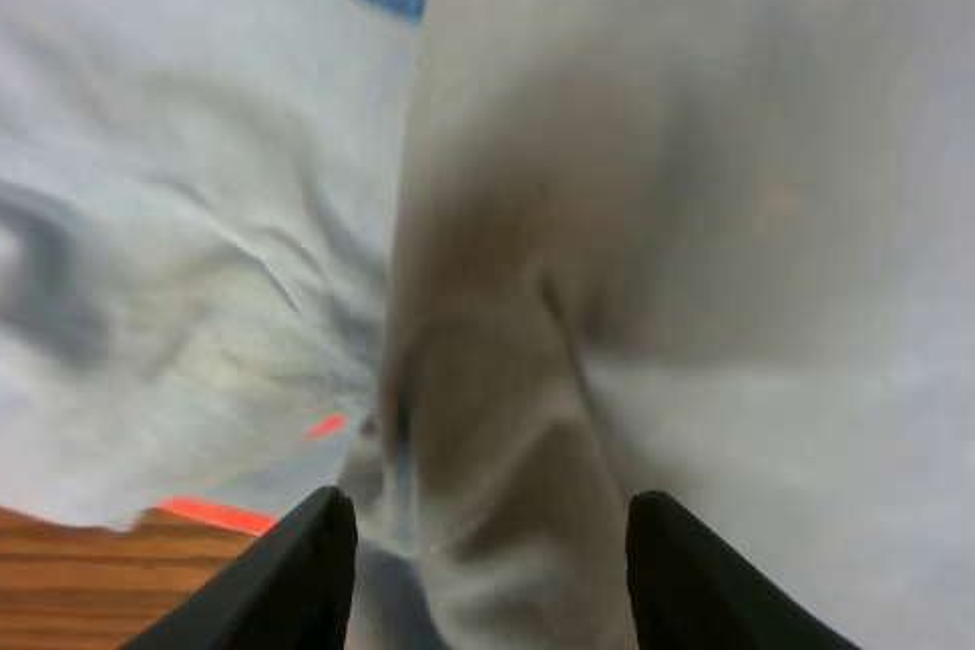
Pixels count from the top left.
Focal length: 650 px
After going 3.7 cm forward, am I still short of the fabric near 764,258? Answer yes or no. Yes
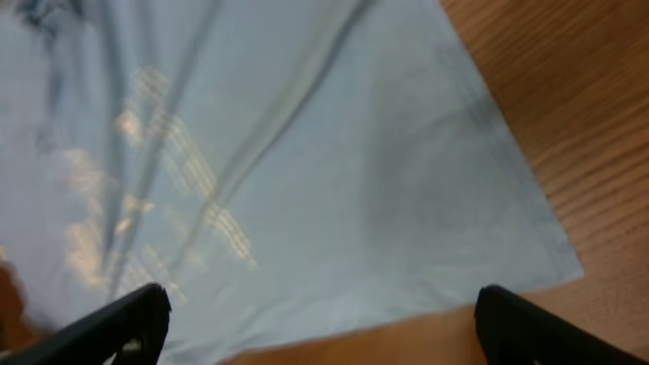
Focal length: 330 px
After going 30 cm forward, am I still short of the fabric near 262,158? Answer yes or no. No
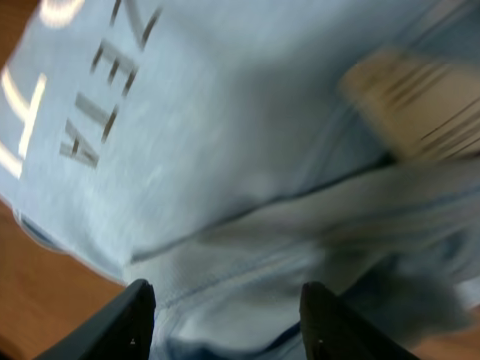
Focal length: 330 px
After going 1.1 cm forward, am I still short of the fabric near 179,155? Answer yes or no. Yes
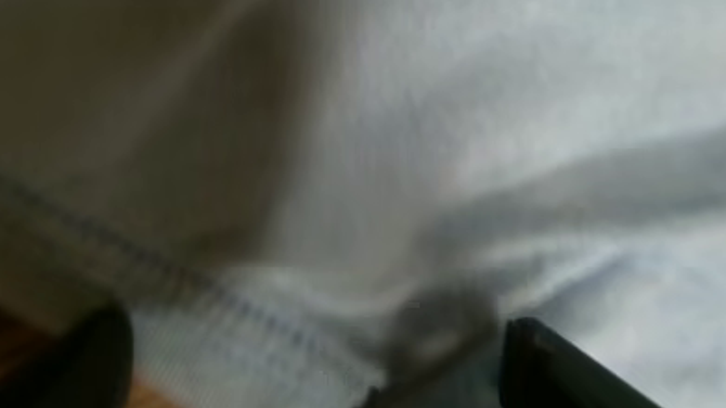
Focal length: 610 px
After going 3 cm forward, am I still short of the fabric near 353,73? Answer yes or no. No
